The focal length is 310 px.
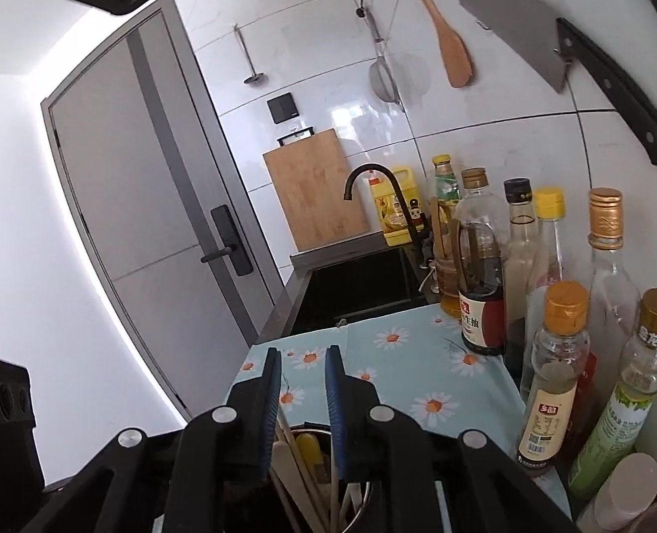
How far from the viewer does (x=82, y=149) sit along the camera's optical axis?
99.9 centimetres

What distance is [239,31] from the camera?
2.665 feet

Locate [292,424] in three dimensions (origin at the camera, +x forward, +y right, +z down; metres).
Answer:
(0.397, -0.049, 0.227)

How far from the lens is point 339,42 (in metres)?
0.813

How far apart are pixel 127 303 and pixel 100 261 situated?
0.257 metres

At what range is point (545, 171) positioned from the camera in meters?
0.267

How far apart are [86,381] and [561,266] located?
1646mm

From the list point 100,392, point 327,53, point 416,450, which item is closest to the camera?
point 416,450

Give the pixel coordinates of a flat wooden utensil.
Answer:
(287, 455)

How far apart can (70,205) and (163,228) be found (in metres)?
0.603

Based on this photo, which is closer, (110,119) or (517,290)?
(517,290)

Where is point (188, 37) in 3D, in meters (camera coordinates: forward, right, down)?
(0.824, -0.497, -0.875)

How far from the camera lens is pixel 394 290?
101.3 cm

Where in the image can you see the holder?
(354, 525)

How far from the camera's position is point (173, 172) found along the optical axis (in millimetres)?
1036

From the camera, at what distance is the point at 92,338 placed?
1.133 metres

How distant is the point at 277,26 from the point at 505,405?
3.846 ft

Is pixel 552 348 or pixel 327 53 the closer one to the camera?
pixel 552 348

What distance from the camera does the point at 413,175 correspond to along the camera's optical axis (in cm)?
96.3
